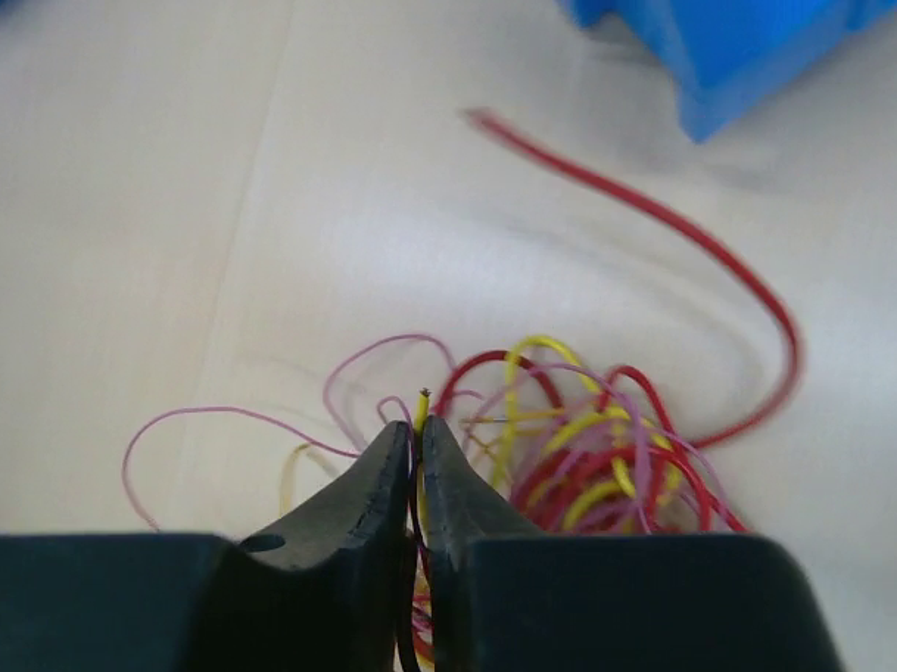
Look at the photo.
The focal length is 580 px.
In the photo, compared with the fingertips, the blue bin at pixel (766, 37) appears higher.
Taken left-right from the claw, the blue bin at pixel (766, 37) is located 7 cm right.
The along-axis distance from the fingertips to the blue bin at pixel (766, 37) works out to 3 cm.
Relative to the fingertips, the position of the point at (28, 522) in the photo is lower.
